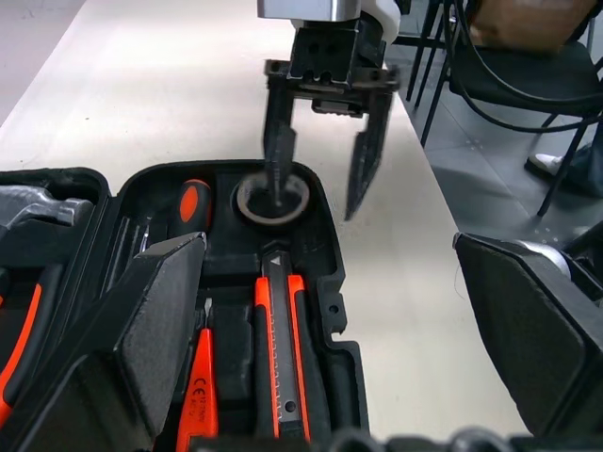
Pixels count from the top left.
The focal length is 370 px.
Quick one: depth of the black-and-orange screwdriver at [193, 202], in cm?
24.5 centimetres

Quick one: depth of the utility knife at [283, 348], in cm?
19.2 centimetres

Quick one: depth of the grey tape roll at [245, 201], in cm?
24.7 centimetres

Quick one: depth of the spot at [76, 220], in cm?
23.2 centimetres

